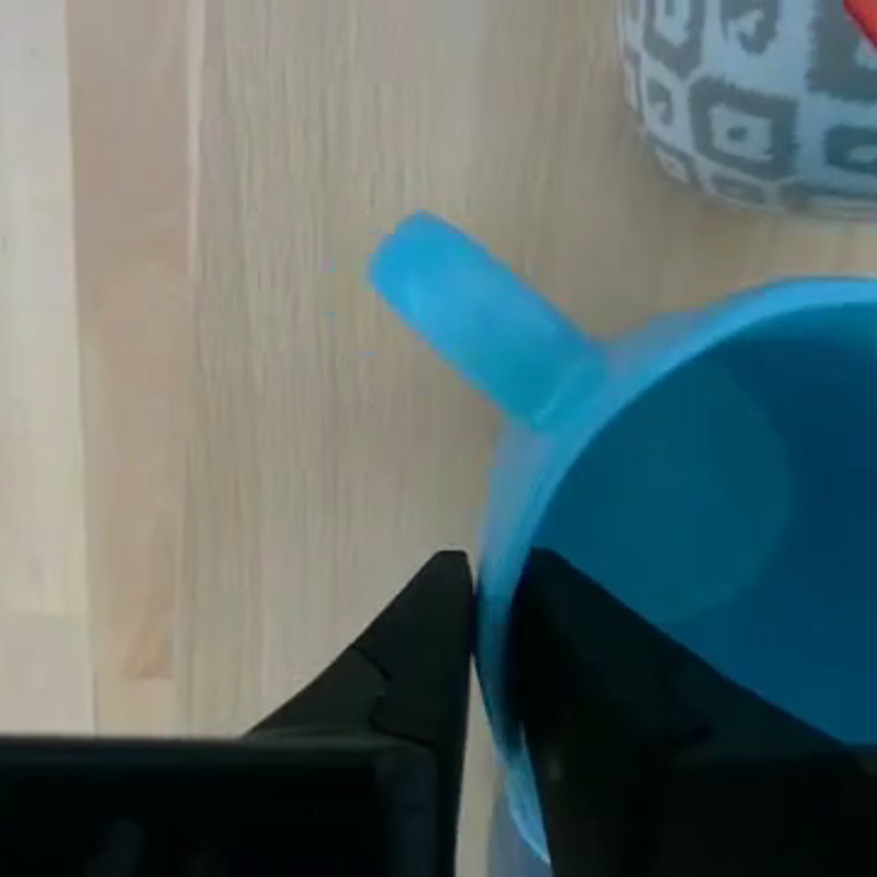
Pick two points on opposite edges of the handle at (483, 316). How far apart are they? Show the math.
Real size ≈ 1.4 cm
Endpoints: (446, 361), (517, 277)
Size in pixels = √((517 - 446)² + (361 - 277)²) = 110 px
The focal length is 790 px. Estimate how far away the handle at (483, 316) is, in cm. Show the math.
Depth = focal length · real size / size in pixels = 790 · 1.4 / 110 = 10.1 cm
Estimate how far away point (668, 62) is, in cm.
12.1
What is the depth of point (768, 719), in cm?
6.0
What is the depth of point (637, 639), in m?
0.075
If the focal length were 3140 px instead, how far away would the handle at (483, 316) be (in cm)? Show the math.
Depth = focal length · real size / size in pixels = 3140 · 1.4 / 110 = 40.0 cm
